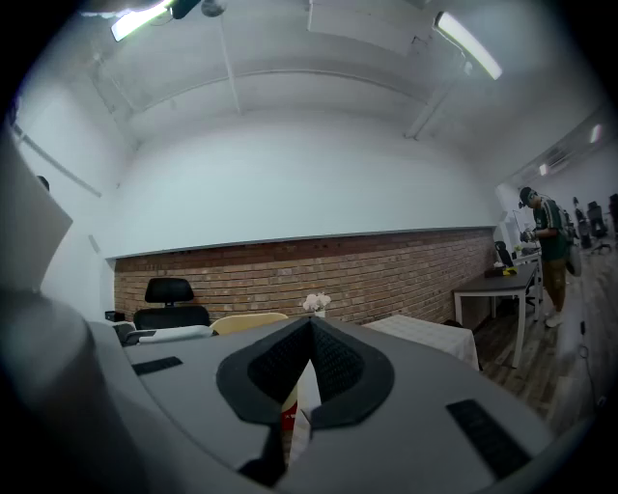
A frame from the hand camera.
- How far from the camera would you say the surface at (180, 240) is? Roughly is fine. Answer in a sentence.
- That's 93cm.
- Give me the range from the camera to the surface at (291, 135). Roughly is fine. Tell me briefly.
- Roughly 129cm from the viewpoint.
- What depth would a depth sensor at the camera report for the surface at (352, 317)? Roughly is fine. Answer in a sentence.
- The surface at (352, 317) sits about 107cm away.
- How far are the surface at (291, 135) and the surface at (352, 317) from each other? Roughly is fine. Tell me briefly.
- approx 181cm
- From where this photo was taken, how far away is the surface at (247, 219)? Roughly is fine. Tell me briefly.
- Around 103cm.
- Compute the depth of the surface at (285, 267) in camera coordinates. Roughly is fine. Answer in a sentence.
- The surface at (285, 267) sits about 112cm away.
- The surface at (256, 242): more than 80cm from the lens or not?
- Yes.
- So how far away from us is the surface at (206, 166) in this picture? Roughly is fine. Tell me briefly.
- Looks like 111cm.
